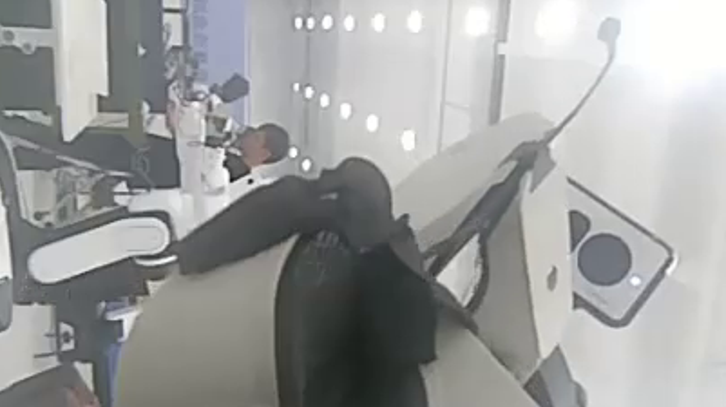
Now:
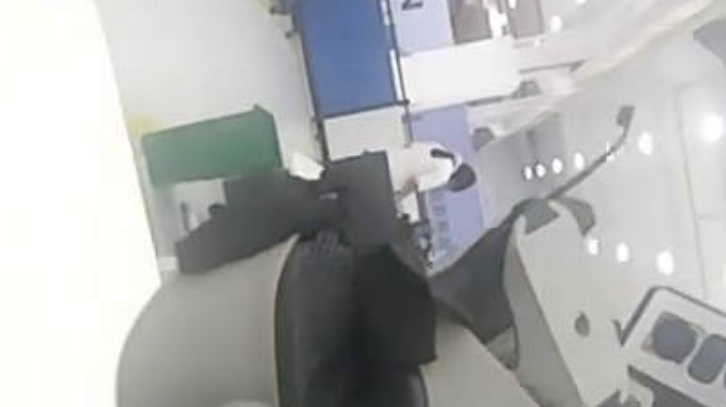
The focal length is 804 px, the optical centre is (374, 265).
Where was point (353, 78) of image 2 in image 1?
out of view
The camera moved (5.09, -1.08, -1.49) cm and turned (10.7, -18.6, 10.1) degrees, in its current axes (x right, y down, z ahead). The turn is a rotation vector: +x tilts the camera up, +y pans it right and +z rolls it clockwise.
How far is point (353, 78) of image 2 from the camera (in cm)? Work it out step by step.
In image 1: out of view, so can't triangulate
Estimated depth ≈ 646.5 cm
